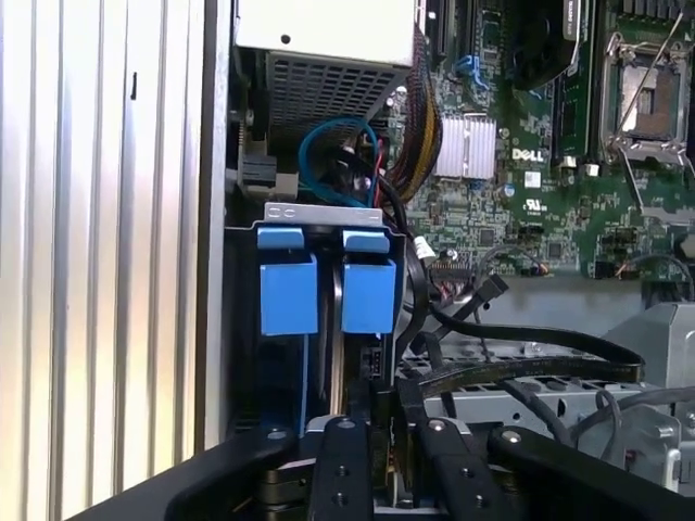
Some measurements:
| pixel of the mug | No mug in view. |
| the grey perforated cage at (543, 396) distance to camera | 0.24 metres. |
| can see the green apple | False. |
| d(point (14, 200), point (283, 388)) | 0.21 metres. |
